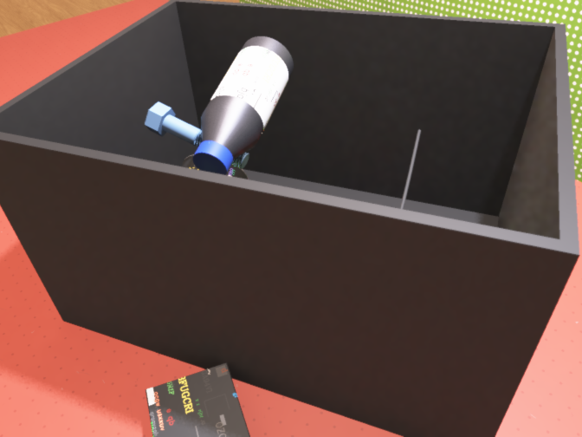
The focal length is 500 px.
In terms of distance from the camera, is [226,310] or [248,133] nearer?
[226,310]

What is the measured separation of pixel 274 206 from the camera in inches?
11.32

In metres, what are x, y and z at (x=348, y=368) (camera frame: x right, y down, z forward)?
(0.042, 0.108, 0.364)

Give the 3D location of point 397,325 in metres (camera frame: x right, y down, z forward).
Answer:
(0.067, 0.067, 0.315)

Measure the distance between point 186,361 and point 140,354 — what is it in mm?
47

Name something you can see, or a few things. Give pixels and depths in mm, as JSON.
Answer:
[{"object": "bolt", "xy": [167, 123], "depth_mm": 454}, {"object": "bottle", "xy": [242, 104], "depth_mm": 407}]

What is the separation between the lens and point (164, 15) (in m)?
0.54

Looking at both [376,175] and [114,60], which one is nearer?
[114,60]

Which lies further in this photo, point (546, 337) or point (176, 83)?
point (176, 83)

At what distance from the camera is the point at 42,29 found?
1160 millimetres

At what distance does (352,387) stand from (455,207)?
0.30 meters

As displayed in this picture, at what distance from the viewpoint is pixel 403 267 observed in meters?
0.28

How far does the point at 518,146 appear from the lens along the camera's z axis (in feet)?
1.71

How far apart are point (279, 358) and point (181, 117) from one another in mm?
348

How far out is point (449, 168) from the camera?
1.860 feet

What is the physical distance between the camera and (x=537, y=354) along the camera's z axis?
17.68 inches

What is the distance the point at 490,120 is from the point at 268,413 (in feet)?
1.17

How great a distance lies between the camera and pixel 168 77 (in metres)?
0.57
